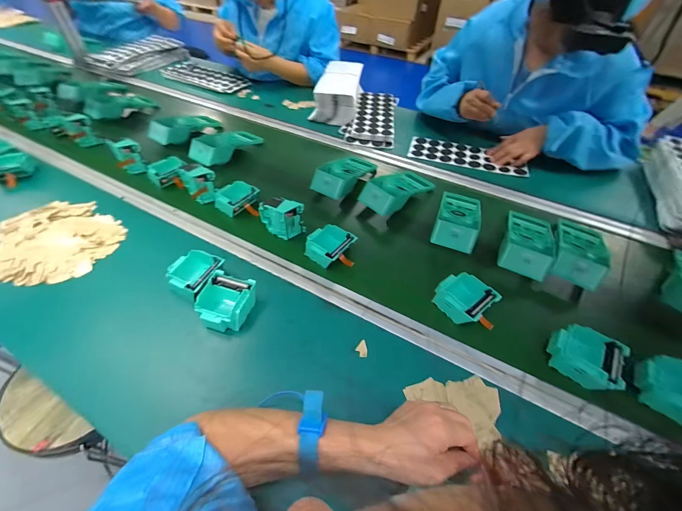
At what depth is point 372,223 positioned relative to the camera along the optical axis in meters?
0.64

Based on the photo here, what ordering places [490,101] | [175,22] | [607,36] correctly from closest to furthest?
[607,36]
[490,101]
[175,22]

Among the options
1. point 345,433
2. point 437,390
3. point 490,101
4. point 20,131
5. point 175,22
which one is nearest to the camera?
point 345,433

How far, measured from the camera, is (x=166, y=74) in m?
1.10

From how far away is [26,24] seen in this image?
5.526 feet

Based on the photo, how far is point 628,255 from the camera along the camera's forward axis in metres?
0.47

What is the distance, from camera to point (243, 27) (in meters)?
1.05

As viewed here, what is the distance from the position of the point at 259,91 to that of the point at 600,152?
1.01m

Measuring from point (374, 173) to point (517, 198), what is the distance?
0.38 meters

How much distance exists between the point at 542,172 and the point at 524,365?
815 millimetres

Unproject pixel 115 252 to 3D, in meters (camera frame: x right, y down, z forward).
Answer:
(-0.419, -0.005, 0.544)

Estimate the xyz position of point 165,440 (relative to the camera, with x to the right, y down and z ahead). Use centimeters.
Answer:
(-16.8, 17.7, 28.0)

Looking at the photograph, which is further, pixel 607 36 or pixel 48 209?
pixel 48 209

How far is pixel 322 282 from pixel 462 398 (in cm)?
27.4

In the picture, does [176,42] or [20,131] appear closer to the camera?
[20,131]

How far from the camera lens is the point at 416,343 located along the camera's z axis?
442mm

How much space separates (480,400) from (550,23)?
708 millimetres

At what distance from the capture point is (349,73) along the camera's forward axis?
3.032ft

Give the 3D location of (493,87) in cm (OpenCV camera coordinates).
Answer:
(39.8, -44.0, 76.7)

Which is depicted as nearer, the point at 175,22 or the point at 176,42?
the point at 176,42

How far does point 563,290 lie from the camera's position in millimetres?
515

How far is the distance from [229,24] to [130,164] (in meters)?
0.64

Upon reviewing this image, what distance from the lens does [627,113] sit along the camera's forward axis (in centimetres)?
65.4
